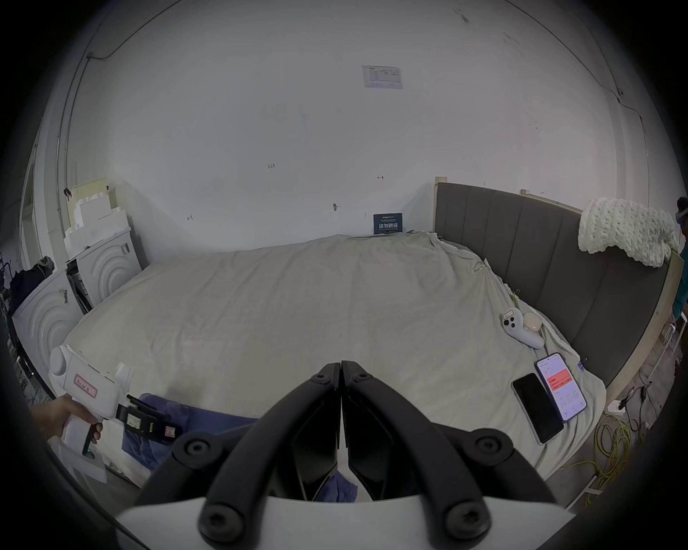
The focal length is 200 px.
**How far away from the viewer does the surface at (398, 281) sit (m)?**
0.637 metres.

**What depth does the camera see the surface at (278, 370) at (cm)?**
38.0 centimetres.

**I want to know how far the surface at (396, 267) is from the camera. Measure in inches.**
28.6 inches.

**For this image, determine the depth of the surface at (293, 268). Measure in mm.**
807 millimetres.

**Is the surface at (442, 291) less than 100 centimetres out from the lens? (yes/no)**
Yes.

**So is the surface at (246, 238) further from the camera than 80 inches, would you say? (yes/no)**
No.

